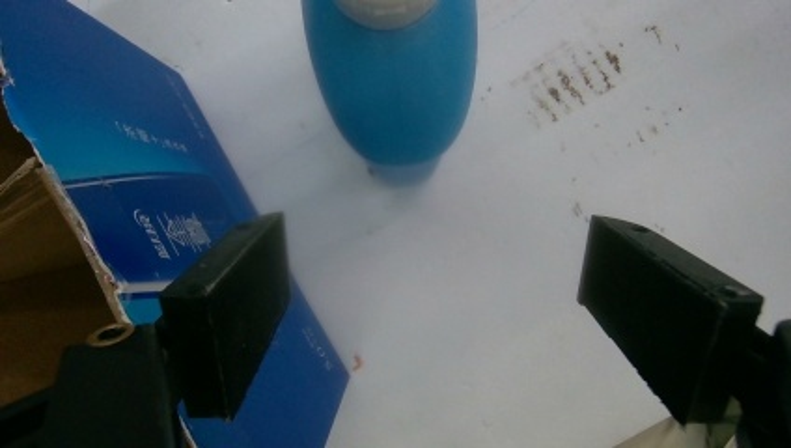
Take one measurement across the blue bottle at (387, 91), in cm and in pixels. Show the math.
Real size ≈ 4.6 cm
Edge pixels: (321, 91), (471, 91)
Size in pixels = 471 − 321 = 150 px
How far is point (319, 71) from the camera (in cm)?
12.0
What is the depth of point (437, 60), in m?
0.111
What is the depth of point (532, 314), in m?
0.284
